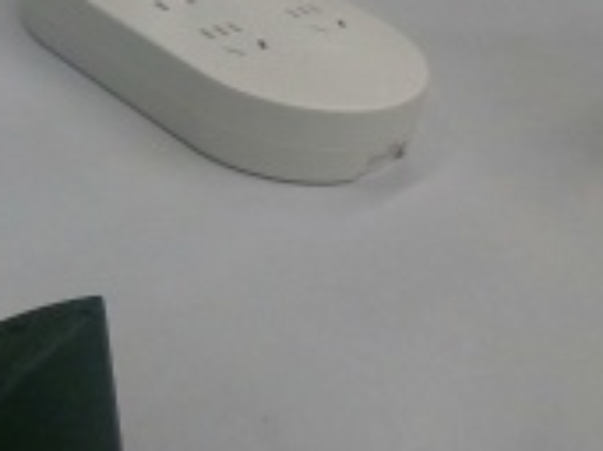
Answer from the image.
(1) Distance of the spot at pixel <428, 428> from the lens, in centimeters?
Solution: about 19.5 centimeters
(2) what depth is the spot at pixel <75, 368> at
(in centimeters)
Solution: about 8.2 centimeters
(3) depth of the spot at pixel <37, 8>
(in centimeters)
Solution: about 31.0 centimeters
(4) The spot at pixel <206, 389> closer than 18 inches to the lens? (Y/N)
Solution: Y
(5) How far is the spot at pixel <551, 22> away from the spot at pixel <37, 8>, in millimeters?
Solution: about 289 millimeters
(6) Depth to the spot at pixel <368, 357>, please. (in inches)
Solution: about 8.4 inches
